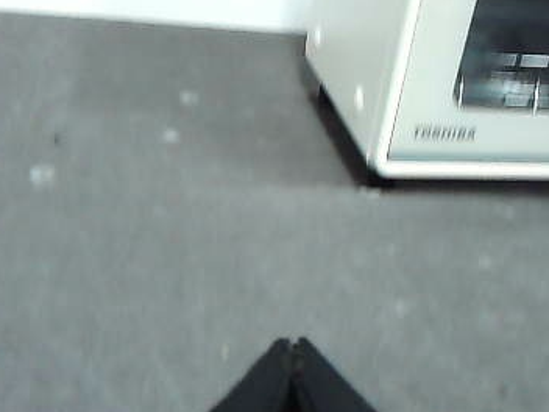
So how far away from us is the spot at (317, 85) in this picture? approximately 632 millimeters
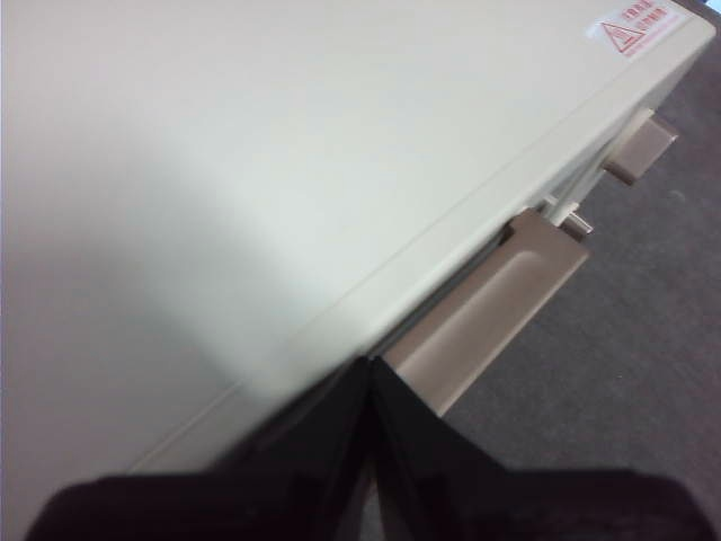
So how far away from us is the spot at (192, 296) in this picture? approximately 131 millimeters
